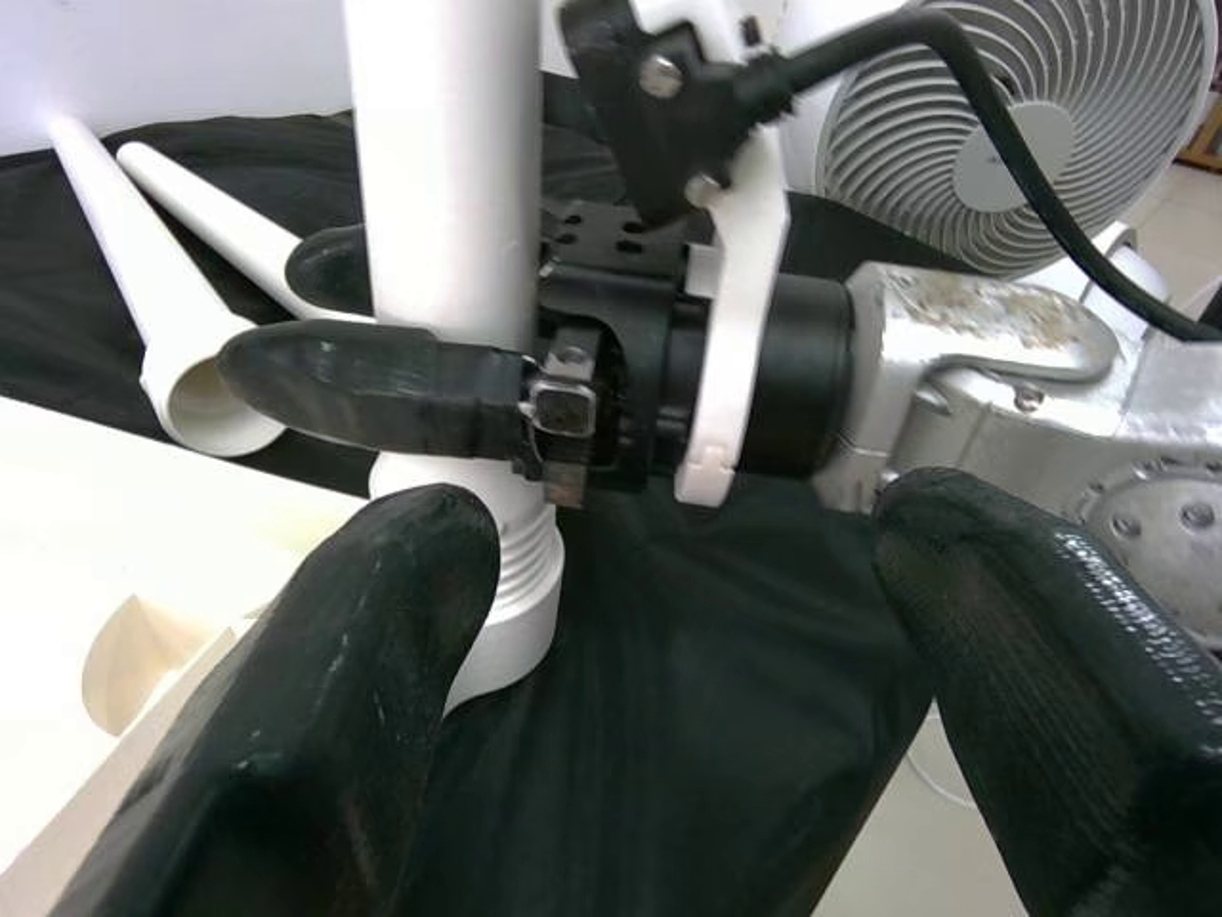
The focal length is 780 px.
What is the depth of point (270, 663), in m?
0.061
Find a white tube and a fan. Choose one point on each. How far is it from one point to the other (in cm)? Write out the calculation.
White tube: at (249, 239), depth ≈ 41.7 cm
Fan: at (1100, 77), depth ≈ 46.6 cm
Offset across the image ≈ 50.3 cm
Depth offset = 46.6 - 41.7 = 4.9 cm
Straight-line distance = sqrt(offset across the image^2 + depth offset^2) = sqrt(50.3^2 + 4.9^2) = 50.5 cm
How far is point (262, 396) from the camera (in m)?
0.162
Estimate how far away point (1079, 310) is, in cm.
16.1
